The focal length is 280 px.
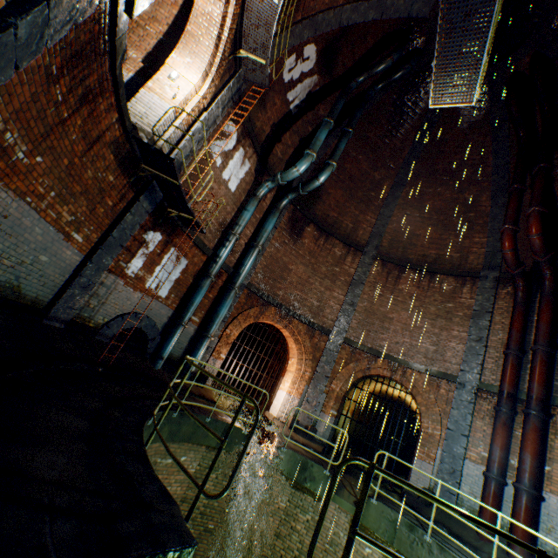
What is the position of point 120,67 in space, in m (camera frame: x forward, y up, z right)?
(4.57, 3.47, -2.59)

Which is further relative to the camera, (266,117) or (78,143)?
(266,117)

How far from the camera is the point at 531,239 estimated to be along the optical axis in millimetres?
9836

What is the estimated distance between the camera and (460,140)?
14.1 metres

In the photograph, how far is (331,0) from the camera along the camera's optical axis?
34.1 ft

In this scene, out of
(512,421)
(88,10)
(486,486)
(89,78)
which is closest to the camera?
(88,10)

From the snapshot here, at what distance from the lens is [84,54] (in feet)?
12.4

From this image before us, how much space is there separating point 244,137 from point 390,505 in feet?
43.8

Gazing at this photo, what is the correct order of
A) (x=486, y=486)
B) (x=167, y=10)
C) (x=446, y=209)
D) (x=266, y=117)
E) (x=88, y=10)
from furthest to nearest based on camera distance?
(x=446, y=209), (x=266, y=117), (x=486, y=486), (x=167, y=10), (x=88, y=10)

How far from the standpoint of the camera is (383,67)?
1191cm

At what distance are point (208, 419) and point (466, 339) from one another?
1059 centimetres

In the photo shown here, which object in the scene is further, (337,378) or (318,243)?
(318,243)

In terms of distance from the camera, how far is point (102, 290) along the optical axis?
7.64 m

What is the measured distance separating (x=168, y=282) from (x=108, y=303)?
7.01ft

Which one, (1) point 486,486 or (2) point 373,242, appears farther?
(2) point 373,242

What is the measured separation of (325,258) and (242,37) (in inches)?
374

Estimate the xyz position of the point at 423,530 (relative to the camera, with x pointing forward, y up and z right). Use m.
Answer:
(6.93, -6.25, 3.58)

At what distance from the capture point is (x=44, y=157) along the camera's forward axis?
14.3 ft

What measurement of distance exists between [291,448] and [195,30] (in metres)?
12.5

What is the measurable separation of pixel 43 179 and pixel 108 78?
1.99 m

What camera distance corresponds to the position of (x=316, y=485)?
8414mm

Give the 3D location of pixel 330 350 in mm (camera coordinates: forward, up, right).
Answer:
(13117, -3341, 2398)

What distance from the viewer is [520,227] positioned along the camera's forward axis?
492 inches
